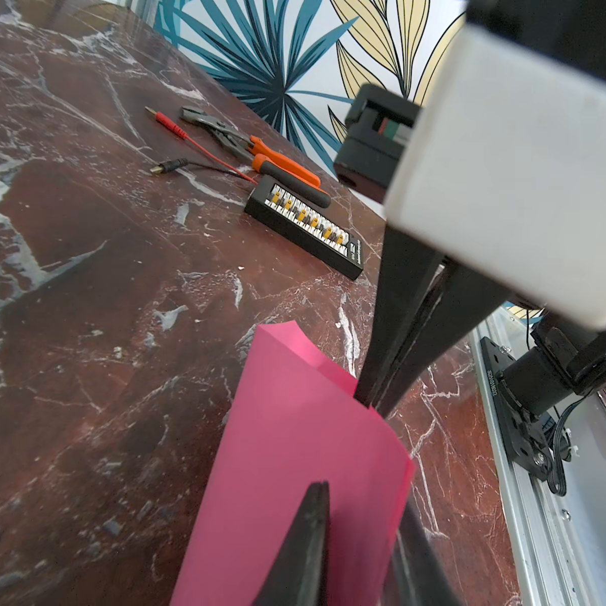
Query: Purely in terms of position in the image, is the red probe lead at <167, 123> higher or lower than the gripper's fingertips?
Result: Higher.
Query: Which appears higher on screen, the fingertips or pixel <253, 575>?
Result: The fingertips.
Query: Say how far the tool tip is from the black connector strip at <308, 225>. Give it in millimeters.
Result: 320
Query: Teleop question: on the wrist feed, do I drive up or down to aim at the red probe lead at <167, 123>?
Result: up
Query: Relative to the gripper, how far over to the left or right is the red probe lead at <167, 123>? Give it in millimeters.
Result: left: 202
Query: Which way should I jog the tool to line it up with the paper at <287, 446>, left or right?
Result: left
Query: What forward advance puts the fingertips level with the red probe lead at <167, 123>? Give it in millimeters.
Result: 350
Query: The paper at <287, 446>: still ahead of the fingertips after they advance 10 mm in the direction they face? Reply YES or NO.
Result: YES.
